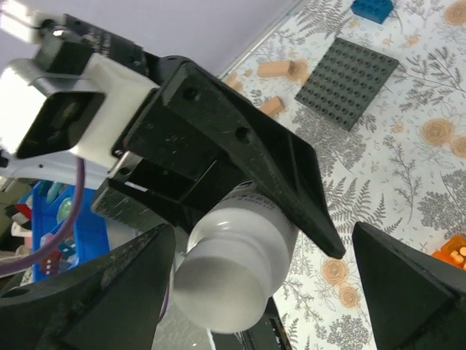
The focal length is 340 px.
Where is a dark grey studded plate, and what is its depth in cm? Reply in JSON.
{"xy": [352, 72], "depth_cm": 54.1}
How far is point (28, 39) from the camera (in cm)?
14.7
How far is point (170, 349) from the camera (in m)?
0.622
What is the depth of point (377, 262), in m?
0.117
